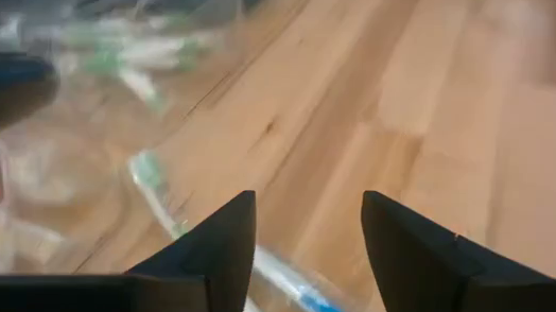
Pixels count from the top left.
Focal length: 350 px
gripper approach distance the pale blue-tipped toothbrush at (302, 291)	4 cm.
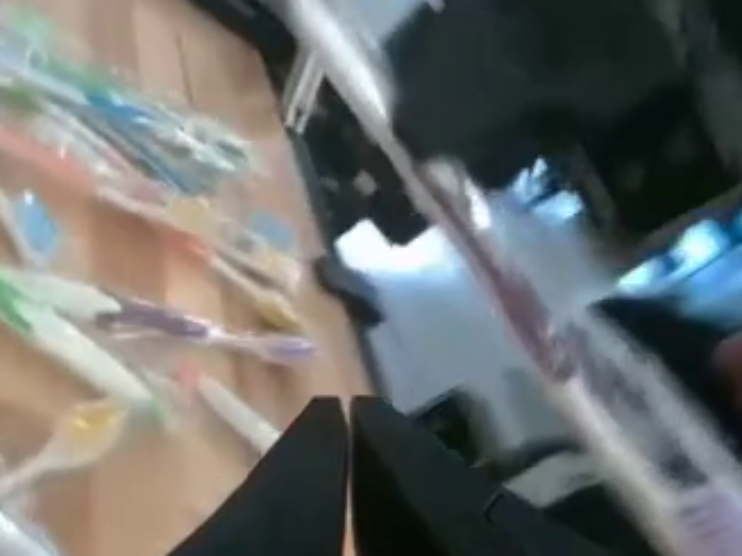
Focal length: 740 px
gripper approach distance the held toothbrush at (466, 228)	8 cm.
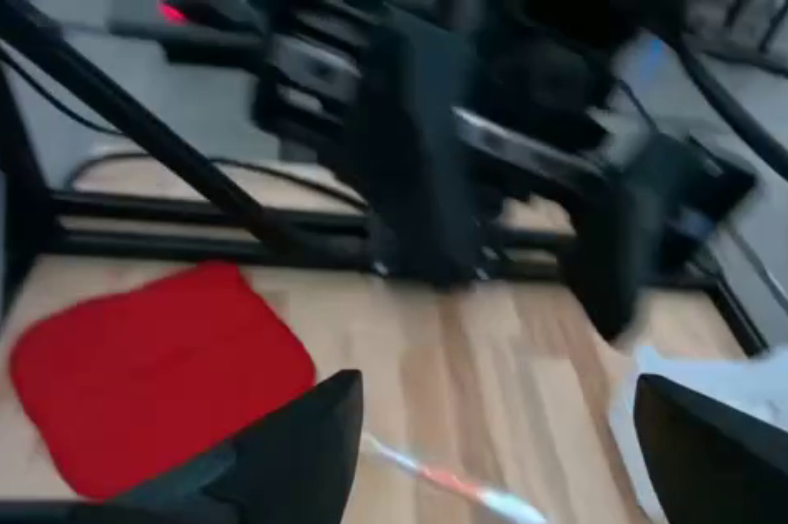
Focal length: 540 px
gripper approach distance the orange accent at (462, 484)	25 cm.
